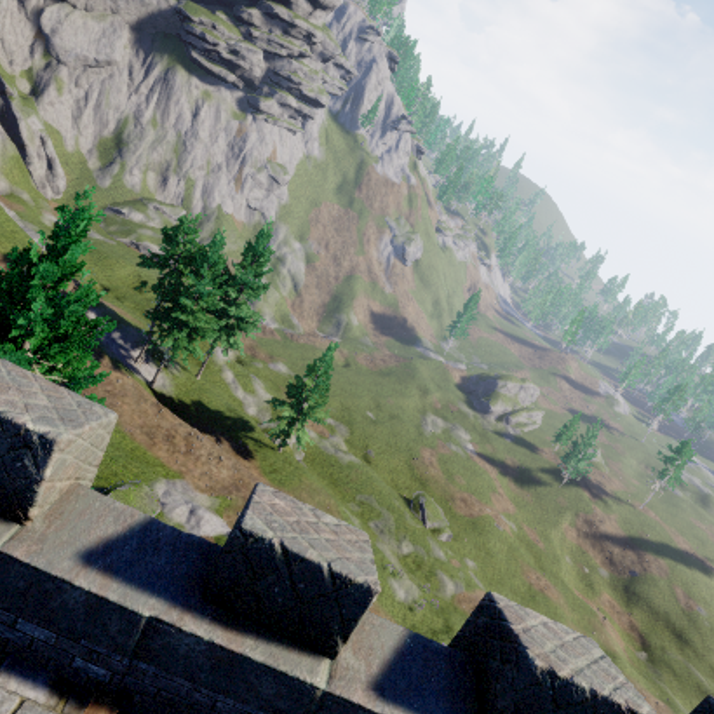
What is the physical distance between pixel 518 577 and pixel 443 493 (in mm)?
10656

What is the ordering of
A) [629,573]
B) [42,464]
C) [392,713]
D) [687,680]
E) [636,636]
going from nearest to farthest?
[42,464] → [392,713] → [687,680] → [636,636] → [629,573]

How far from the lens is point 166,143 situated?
75.3 meters

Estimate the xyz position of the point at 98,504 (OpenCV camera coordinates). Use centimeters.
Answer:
(-246, 136, 575)

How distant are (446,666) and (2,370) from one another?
5.27m

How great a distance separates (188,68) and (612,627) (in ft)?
281

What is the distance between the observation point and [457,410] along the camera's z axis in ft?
264

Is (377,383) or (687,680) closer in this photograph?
(687,680)

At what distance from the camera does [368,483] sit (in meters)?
52.9

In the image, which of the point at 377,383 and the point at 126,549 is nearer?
the point at 126,549

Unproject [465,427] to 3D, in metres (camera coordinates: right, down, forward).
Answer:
(15.14, 9.17, 77.65)

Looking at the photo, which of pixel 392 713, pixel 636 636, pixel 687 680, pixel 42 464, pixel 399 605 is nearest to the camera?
pixel 42 464

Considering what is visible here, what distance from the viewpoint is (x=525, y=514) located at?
68.6 meters

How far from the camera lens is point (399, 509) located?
51.8 m

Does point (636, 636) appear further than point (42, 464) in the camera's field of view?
Yes

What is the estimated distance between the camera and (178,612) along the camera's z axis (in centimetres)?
524

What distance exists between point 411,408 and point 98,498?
7060 centimetres

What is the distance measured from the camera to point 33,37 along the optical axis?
215 ft

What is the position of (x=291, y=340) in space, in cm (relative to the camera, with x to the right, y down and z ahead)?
(-837, -260, 7423)

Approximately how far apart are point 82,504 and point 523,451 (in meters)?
78.1

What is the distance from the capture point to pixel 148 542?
5656mm

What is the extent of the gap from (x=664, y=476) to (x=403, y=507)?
148ft

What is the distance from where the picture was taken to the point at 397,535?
48.3 meters
